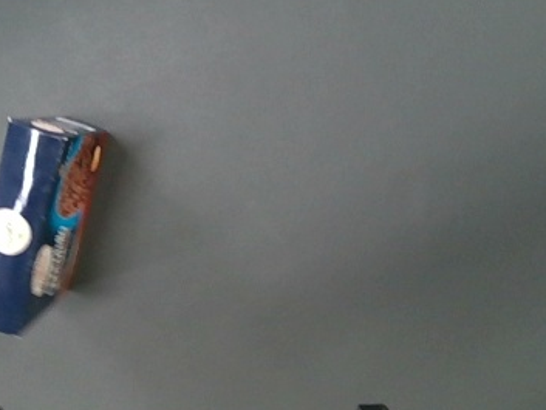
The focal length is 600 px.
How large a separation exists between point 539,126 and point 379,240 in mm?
151

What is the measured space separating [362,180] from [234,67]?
139mm

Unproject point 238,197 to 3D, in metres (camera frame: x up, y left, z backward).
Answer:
(0.006, 0.029, -0.505)

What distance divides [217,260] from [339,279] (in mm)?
106

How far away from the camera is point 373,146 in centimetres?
49.2

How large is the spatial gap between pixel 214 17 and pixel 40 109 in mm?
165

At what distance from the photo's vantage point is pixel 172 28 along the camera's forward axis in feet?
1.569

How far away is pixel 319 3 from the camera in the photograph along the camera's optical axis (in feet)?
1.537

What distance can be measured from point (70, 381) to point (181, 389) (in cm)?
10.5

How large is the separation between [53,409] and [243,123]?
322 mm

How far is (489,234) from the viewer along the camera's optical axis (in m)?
0.506

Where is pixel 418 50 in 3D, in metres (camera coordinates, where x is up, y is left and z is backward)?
(0.119, -0.111, -0.473)

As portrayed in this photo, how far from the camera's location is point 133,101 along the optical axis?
0.491m

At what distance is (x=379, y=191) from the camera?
500 mm

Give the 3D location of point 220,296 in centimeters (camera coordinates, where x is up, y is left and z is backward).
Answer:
(-8.0, 4.7, -52.4)

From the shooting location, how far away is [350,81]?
480 mm

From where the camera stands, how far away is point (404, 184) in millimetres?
499

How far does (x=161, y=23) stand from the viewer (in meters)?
0.478
